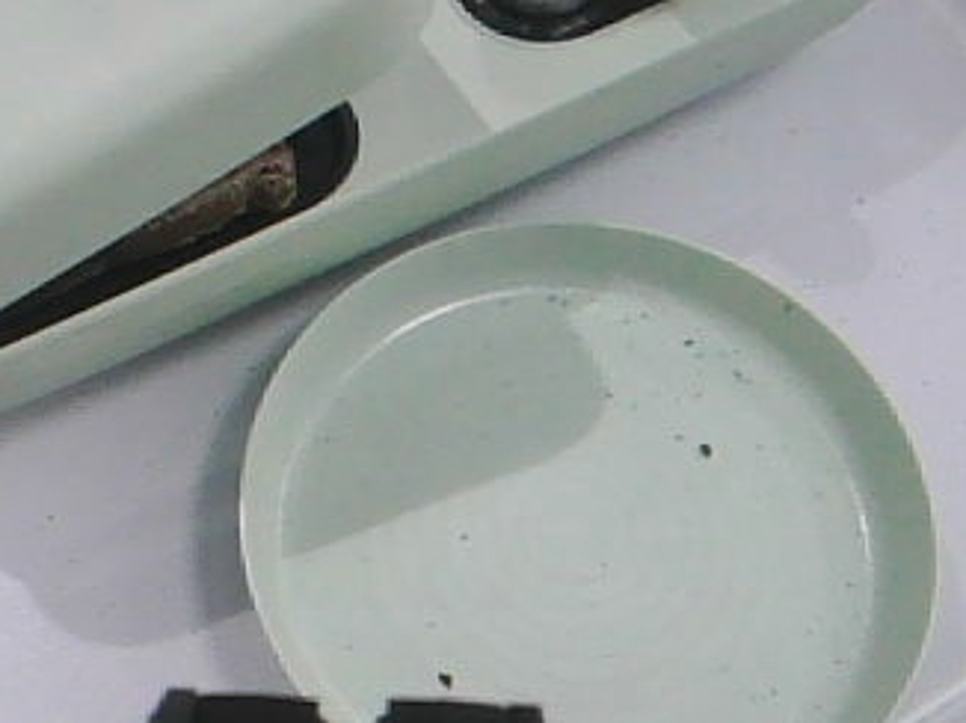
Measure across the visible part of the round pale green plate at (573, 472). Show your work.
Real size ~ 18.5 cm
Opposite edges: (263, 398), (919, 650)
Size in the image = sqrt((919 - 263)**2 + (650 - 398)**2) = 703 px
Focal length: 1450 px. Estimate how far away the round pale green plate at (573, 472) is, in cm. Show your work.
Distance from the camera = focal length * real size / size in the image = 1450 * 18.5 / 703 = 38.2 cm
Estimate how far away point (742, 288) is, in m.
0.424
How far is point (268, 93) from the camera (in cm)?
33.4
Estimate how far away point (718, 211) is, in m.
0.456
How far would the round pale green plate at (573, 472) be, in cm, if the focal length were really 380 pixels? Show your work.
Distance from the camera = focal length * real size / size in the image = 380 * 18.5 / 703 = 10.0 cm
